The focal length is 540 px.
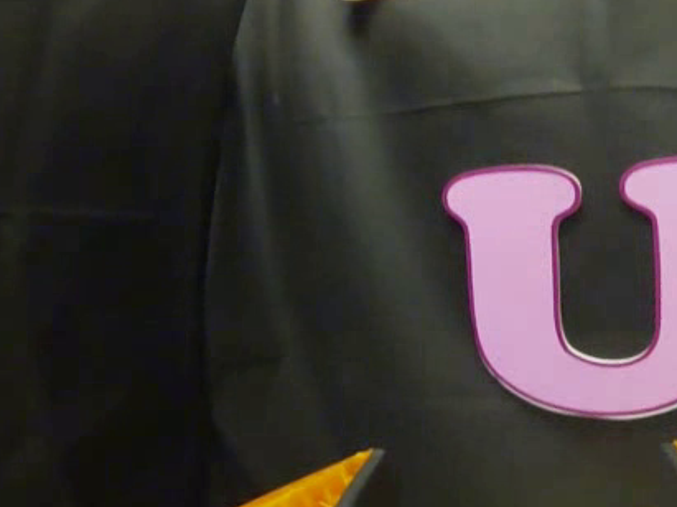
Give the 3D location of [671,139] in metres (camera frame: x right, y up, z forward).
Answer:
(0.302, 0.122, 0.405)

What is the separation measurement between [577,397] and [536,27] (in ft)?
1.475

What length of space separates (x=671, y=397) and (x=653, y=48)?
406 mm

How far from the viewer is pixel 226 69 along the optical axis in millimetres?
661

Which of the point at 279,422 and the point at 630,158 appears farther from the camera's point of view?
the point at 279,422

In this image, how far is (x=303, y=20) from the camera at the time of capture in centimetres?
64.7

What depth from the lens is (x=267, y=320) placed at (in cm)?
68.9

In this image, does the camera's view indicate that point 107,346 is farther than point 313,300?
No

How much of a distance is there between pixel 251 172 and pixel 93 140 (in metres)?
0.237

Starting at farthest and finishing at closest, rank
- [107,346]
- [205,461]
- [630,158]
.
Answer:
[205,461] → [107,346] → [630,158]

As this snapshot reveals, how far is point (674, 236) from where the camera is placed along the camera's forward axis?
0.410 metres

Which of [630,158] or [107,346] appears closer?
[630,158]

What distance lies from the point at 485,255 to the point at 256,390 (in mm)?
378

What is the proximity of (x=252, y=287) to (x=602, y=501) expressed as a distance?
517mm

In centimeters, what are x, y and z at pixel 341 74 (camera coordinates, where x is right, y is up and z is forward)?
(-0.7, 24.5, 61.8)

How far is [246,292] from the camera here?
0.689 m

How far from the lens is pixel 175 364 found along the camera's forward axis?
0.620 m

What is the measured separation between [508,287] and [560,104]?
22.0 cm

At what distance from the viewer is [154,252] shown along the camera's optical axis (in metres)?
0.589

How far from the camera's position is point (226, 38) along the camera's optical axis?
651 mm

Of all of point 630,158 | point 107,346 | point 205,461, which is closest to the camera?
point 630,158

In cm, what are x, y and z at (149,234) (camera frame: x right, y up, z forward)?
(-22.2, 2.0, 58.3)

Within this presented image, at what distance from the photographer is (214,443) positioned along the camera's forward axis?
0.671 metres
